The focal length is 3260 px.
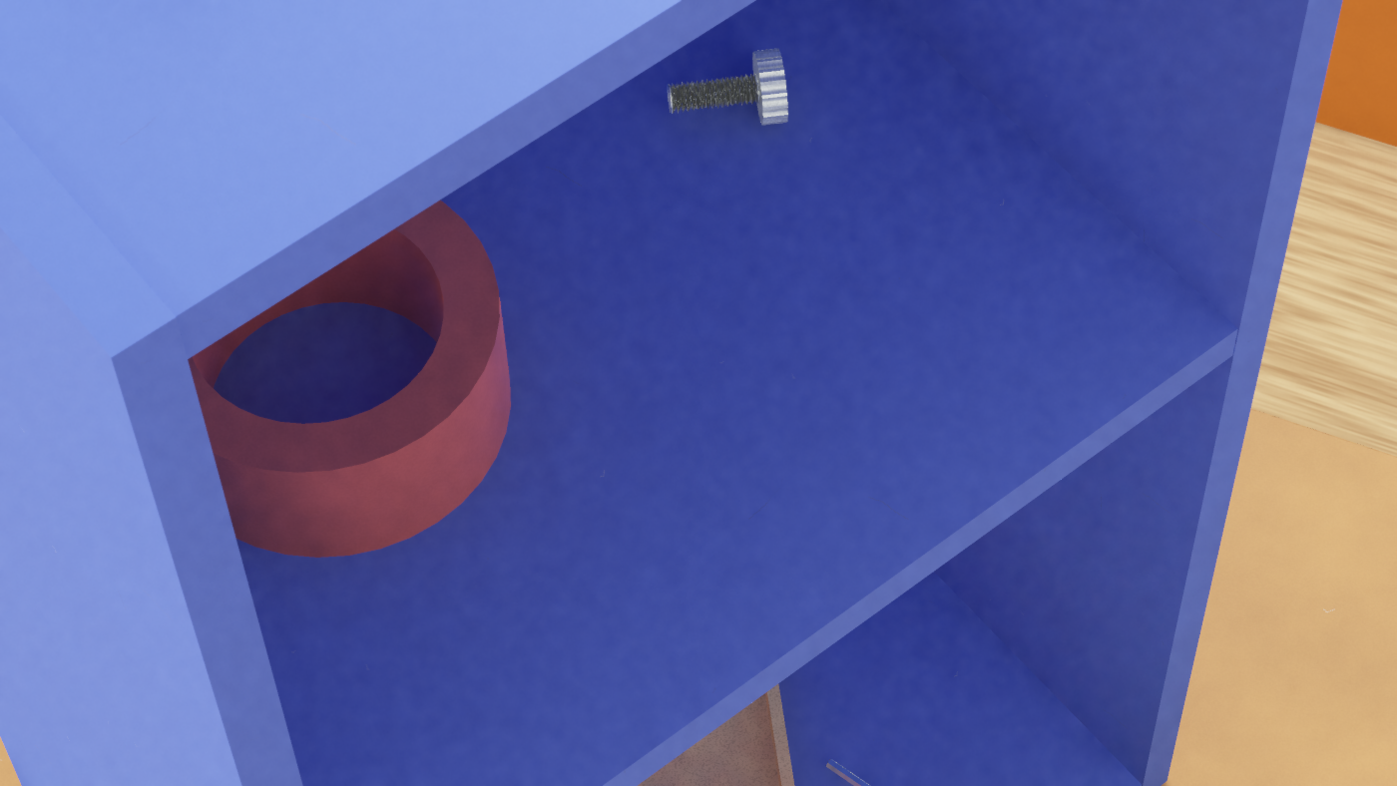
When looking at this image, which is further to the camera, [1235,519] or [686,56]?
[1235,519]

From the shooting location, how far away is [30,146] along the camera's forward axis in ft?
2.160

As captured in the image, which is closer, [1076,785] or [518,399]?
[518,399]

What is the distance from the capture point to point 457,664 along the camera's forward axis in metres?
0.950

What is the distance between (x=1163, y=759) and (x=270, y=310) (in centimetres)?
43.7

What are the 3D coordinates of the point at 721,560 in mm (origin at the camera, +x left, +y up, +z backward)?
(-7, -50, -968)

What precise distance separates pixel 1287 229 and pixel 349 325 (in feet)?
0.949

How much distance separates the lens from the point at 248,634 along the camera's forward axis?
73.7 centimetres

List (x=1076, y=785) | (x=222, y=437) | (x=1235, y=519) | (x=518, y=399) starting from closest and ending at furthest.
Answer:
1. (x=222, y=437)
2. (x=518, y=399)
3. (x=1076, y=785)
4. (x=1235, y=519)

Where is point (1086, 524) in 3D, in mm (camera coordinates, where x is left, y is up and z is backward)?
(-140, -48, -1181)

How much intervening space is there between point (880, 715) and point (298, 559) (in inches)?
15.05

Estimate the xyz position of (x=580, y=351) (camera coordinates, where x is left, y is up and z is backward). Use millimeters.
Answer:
(37, 13, -1009)

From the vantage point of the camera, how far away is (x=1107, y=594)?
1.201m

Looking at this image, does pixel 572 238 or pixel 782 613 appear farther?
pixel 572 238

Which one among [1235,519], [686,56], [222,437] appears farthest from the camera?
[1235,519]

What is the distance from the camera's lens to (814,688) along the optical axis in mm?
1300

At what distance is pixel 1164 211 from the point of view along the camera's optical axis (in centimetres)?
100.7

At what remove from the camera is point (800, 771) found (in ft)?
4.198

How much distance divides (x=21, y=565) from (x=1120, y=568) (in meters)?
0.449

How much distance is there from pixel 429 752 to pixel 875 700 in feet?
1.282

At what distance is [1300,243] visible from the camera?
258.1 cm

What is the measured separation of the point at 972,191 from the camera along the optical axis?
104.0 cm

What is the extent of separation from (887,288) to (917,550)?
9.5 cm
